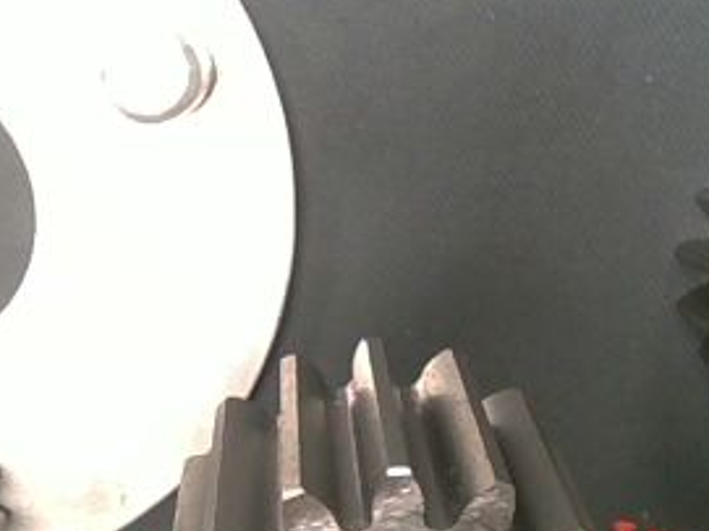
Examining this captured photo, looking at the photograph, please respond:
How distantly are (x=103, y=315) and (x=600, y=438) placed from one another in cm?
9.5

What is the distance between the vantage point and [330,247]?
181 millimetres

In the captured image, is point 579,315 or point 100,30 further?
point 579,315

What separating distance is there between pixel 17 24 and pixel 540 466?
0.118m

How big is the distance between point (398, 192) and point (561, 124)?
0.031 metres

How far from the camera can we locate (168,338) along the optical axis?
0.176 metres

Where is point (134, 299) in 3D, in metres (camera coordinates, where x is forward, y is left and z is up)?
(0.174, 0.039, -0.006)

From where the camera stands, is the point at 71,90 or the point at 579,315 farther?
the point at 579,315

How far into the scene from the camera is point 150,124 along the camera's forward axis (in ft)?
0.554

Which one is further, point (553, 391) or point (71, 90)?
point (553, 391)

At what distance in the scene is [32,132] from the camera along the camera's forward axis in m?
0.167

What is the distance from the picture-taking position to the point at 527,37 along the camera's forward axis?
0.177m

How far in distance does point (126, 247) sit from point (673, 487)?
11.2 cm

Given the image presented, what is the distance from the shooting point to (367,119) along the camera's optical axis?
0.582 ft

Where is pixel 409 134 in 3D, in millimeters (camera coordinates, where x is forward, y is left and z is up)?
(178, -9, 23)

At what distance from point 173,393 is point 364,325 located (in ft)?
0.120

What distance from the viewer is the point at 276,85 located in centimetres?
17.5

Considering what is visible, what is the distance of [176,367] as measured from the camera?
177mm

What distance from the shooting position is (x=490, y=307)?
0.607 ft

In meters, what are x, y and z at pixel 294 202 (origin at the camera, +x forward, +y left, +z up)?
(0.174, 0.011, 0.011)
